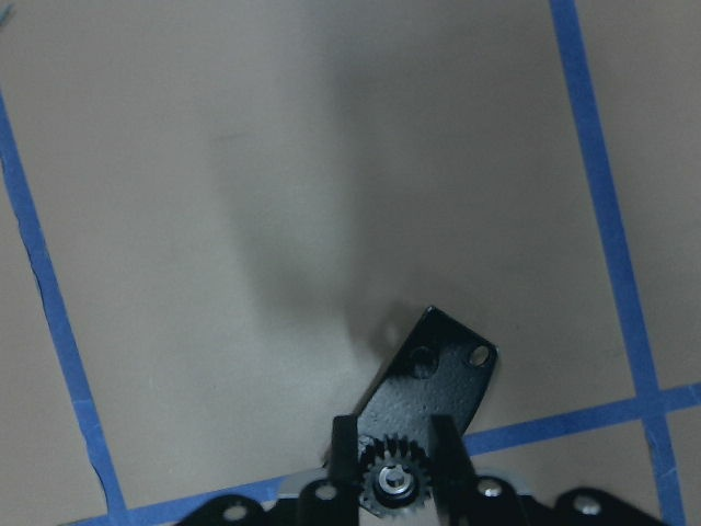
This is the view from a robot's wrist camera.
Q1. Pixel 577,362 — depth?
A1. 8.5 inches.

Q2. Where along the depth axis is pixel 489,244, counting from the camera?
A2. 8.4 inches.

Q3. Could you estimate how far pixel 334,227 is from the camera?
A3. 8.4 inches.

